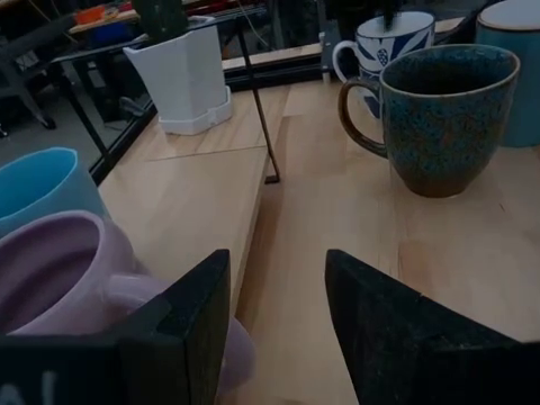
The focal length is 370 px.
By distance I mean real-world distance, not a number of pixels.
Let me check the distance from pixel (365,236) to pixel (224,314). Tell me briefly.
Somewhere around 25.7cm.

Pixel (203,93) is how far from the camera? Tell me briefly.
About 52.7cm.

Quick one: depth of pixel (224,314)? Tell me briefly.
Estimated at 9.1cm.

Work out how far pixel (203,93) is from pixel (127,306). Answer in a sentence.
I get 43.7cm.

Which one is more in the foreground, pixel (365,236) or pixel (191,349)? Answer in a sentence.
Pixel (191,349) is closest.

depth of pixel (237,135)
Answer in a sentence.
It's roughly 52.0cm from the lens.

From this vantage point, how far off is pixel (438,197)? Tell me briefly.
About 34.7cm from the camera.

